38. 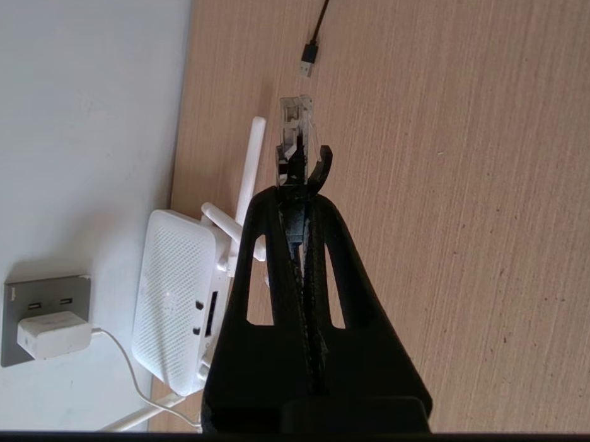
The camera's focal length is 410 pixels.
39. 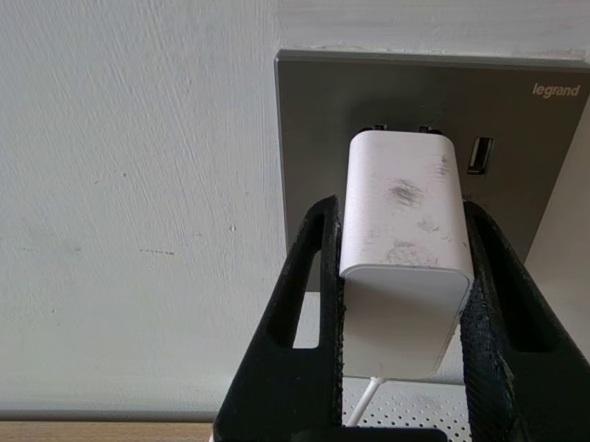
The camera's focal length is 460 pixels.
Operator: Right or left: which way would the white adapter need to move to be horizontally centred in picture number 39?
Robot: Left
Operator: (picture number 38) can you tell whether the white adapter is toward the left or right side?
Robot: Left
